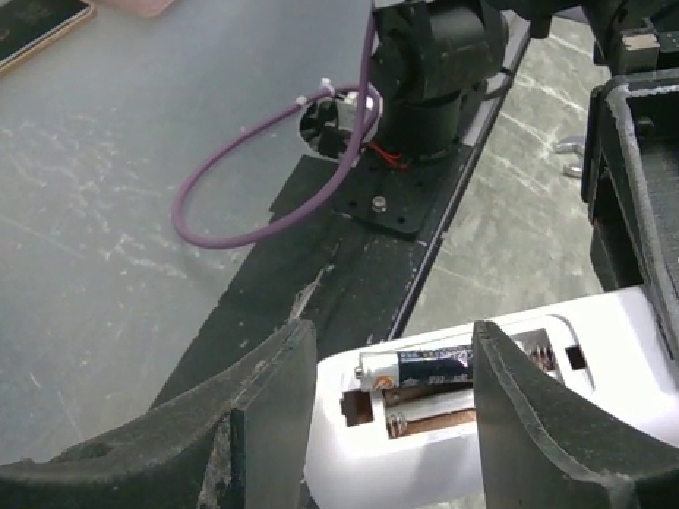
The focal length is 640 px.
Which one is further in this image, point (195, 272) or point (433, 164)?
point (433, 164)

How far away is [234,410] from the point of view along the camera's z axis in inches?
3.65

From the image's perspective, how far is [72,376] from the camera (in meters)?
0.425

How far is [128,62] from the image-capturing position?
2.005 feet

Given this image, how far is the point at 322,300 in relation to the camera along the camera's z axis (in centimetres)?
45.1

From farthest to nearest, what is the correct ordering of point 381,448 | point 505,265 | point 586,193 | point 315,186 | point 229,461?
1. point 315,186
2. point 505,265
3. point 586,193
4. point 381,448
5. point 229,461

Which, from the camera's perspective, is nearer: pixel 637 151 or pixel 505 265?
pixel 637 151

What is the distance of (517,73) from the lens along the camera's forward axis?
0.598 meters

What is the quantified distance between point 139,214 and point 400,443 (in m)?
0.395

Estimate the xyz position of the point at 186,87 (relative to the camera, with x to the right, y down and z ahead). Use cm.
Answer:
(-13.5, -15.0, 58.8)

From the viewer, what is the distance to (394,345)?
0.168 metres

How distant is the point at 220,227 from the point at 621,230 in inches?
13.65

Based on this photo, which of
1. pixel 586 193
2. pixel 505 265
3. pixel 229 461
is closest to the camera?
pixel 229 461

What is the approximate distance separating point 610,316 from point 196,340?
1.067ft

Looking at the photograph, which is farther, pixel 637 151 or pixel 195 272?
pixel 195 272

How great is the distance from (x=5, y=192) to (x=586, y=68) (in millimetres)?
523

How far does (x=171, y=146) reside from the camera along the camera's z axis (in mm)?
543

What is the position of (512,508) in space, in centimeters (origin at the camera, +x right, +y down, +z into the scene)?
(2.3, 3.4, 8.2)

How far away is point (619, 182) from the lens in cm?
17.0

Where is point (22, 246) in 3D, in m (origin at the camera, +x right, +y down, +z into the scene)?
(-0.227, -0.006, 0.488)

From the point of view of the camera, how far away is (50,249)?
48.6cm

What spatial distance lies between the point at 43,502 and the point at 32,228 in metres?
0.497

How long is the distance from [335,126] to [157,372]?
25.1 cm
